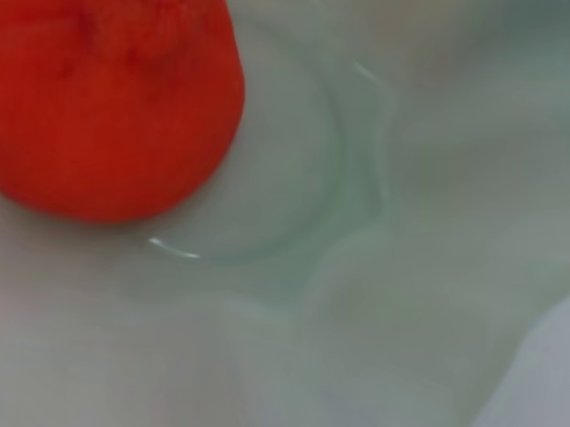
What's the depth of the pale-green fruit plate near (453, 267) in this frame?
Around 0.230 meters
So how far is the pale-green fruit plate near (453, 267) from pixel (567, 335)?
Around 0.049 meters
Judging by depth only, is pixel (567, 335) nearer to the viewer than pixel (87, 342)?
Nope
